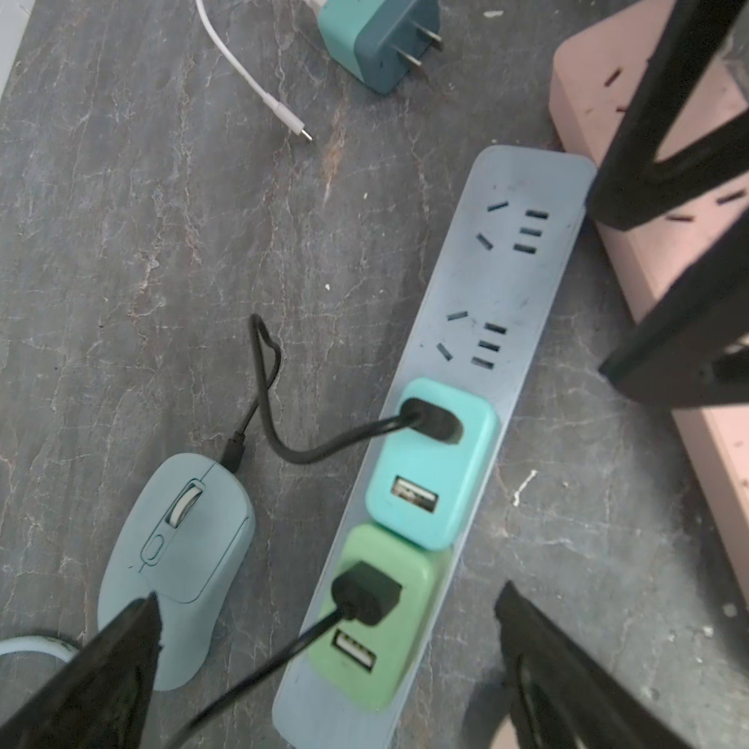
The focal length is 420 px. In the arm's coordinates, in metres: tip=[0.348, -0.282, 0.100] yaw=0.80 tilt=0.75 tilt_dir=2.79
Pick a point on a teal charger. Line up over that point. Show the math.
Teal charger: pixel (428, 467)
Where the gripper would land: (338, 605)
Gap right in the picture ≈ 0.022 m
Gap up in the picture ≈ 0.031 m
Picture right, in the arm's axes = (cos(yaw), sin(yaw)) = (cos(0.80), sin(0.80)) = (0.697, 0.717)
Picture up, in the arm's axes = (-sin(yaw), cos(yaw)) = (-0.717, 0.697)
Move = gap right × picture right + gap up × picture up = 0.022 × (0.697, 0.717) + 0.031 × (-0.717, 0.697) = (-0.007, 0.037) m
Target = tip + move = (0.348, -0.282) + (-0.007, 0.037) = (0.341, -0.245) m
Length of the move = √((-0.007)² + 0.037²) = 0.038 m
Lined up to begin with (within 0.02 m)? 0.038 ≥ 0.02, so no
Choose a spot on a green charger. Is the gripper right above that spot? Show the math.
Green charger: pixel (381, 649)
Where the gripper would land: (338, 605)
Gap right in the picture ≈ 0.007 m
Gap up in the picture ≈ -0.011 m
Picture right, in the arm's axes = (cos(yaw), sin(yaw)) = (cos(0.80), sin(0.80)) = (0.697, 0.717)
Picture up, in the arm's axes = (-sin(yaw), cos(yaw)) = (-0.717, 0.697)
Move = gap right × picture right + gap up × picture up = 0.007 × (0.697, 0.717) + (-0.011) × (-0.717, 0.697) = (0.013, -0.003) m
Target = tip + move = (0.348, -0.282) + (0.013, -0.003) = (0.361, -0.285) m
Length of the move = √(0.013² + (-0.003)²) = 0.013 m
Lined up (within 0.02 m)? 0.013 < 0.02, so yes
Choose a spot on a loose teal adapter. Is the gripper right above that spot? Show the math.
Loose teal adapter: pixel (381, 38)
Where the gripper would land: (338, 605)
Gap right in the picture ≈ 0.004 m
Gap up in the picture ≈ 0.211 m
Picture right, in the arm's axes = (cos(yaw), sin(yaw)) = (cos(0.80), sin(0.80)) = (0.697, 0.717)
Picture up, in the arm's axes = (-sin(yaw), cos(yaw)) = (-0.717, 0.697)
Move = gap right × picture right + gap up × picture up = 0.004 × (0.697, 0.717) + 0.211 × (-0.717, 0.697) = (-0.148, 0.150) m
Target = tip + move = (0.348, -0.282) + (-0.148, 0.150) = (0.200, -0.132) m
Length of the move = √((-0.148)² + 0.150²) = 0.211 m
Lined up (within 0.02 m)? 0.211 ≥ 0.02, so no
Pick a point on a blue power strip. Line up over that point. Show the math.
Blue power strip: pixel (518, 273)
Where the gripper would land: (338, 605)
Gap right in the picture ≈ 0.051 m
Gap up in the picture ≈ 0.095 m
Picture right, in the arm's axes = (cos(yaw), sin(yaw)) = (cos(0.80), sin(0.80)) = (0.697, 0.717)
Picture up, in the arm's axes = (-sin(yaw), cos(yaw)) = (-0.717, 0.697)
Move = gap right × picture right + gap up × picture up = 0.051 × (0.697, 0.717) + 0.095 × (-0.717, 0.697) = (-0.033, 0.103) m
Target = tip + move = (0.348, -0.282) + (-0.033, 0.103) = (0.315, -0.179) m
Length of the move = √((-0.033)² + 0.103²) = 0.108 m
Lined up to begin with (within 0.02 m)? 0.108 ≥ 0.02, so no
